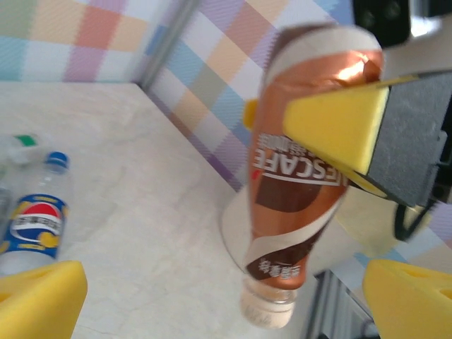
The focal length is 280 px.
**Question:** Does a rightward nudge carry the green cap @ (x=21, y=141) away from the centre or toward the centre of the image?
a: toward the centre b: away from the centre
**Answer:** a

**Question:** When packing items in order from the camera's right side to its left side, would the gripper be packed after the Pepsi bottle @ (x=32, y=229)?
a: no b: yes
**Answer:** a

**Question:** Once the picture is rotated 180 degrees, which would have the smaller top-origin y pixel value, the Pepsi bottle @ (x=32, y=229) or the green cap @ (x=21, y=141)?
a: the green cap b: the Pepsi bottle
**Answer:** b

